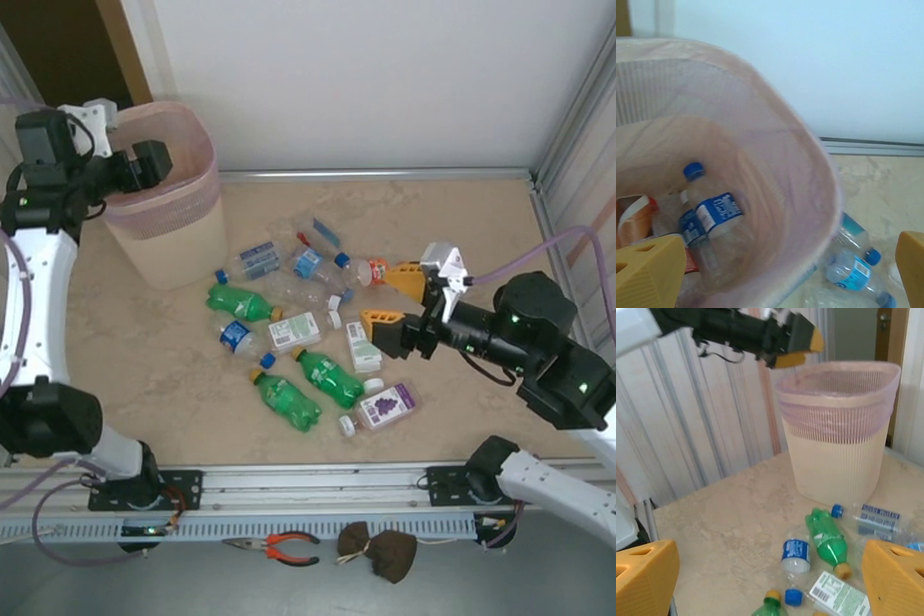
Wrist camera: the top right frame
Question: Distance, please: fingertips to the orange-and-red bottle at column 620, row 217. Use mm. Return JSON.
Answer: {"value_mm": 278}

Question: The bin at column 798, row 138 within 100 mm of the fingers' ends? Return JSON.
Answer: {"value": false}

